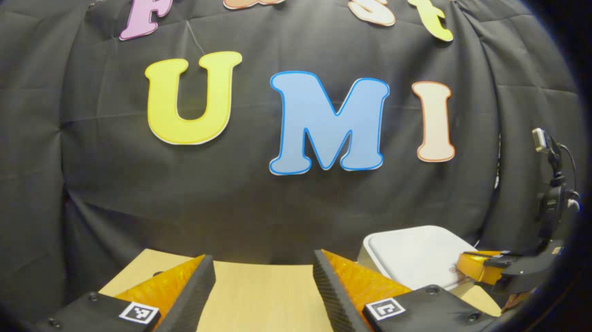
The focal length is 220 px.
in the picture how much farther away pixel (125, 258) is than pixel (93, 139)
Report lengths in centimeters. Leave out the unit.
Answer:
9.2
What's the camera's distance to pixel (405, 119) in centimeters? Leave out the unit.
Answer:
61.6
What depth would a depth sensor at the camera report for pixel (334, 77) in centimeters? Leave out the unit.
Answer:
57.9
